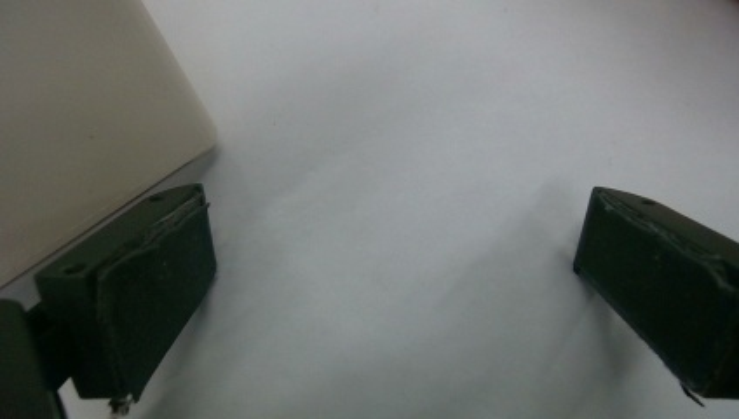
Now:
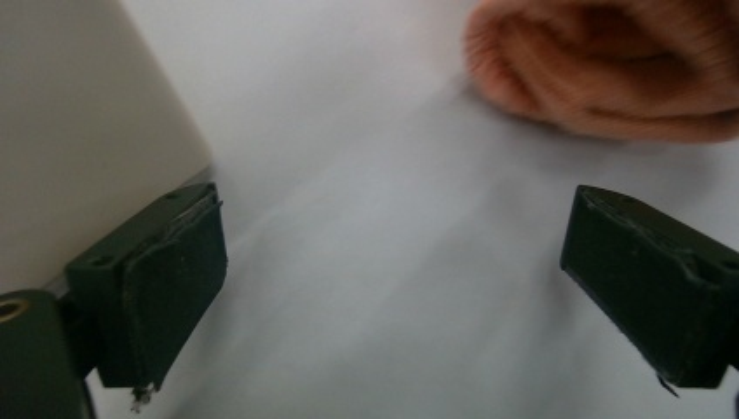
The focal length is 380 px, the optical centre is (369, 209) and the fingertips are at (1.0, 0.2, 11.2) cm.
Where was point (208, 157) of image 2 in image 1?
[212, 138]
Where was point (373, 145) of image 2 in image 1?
[393, 130]
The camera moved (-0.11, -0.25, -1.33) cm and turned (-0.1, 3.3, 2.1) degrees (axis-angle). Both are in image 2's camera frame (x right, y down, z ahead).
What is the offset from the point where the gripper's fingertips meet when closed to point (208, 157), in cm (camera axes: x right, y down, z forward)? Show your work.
Same point in image 1: (212, 138)
Lens distortion: small
Without the rotation = (212, 138) rotated by (0.1, -3.3, -2.1) degrees = (183, 142)
Parallax in x = 183 - 208 = -25 px
Pixels from centre = 183 - 369 = -186 px
Depth = (focal length * move right - pixels from centre * move ahead) / parallax = (380 * (-0.11) - (-186) * (-1.33)) / (-25) = (-41.8 - 247.38) / (-25) = -289.18 / (-25) = 11.6 cm
Right of the camera = (x - centre x) * depth / focal length = (208 - 369) * 11.6 / 380 = -4.9 cm
Down from the camera = (y - centre y) * depth / focal length = (157 - 209) * 11.6 / 380 = -1.6 cm
From the fingertips = (right, down, depth) - fingertips = (-4.9, -1.6, 11.6) - (1.0, 0.2, 11.2) = (-5.9, -1.8, 0.4) cm
Would closing now pinch that exact spot? no
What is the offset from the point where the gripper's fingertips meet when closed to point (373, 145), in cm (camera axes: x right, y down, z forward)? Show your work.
Same point in image 1: (393, 130)
Lens distortion: small
Without the rotation = (393, 130) rotated by (0.1, -3.3, -2.1) degrees = (368, 129)
Parallax in y = 129 - 145 = -16 px
Pixels from centre = 129 - 209 = -80 px
Depth = (focal length * move down - pixels from centre * move ahead) / parallax = (380 * (-0.25) - (-80) * (-1.33)) / (-16) = (-95 - 106.4) / (-16) = -201.4 / (-16) = 12.6 cm
Right of the camera = (x - centre x) * depth / focal length = (373 - 369) * 12.6 / 380 = 0.1 cm
Down from the camera = (y - centre y) * depth / focal length = (145 - 209) * 12.6 / 380 = -2.1 cm
From the fingertips = (right, down, depth) - fingertips = (0.1, -2.1, 12.6) - (1.0, 0.2, 11.2) = (-0.9, -2.3, 1.4) cm
Would closing now pinch that exact spot? no
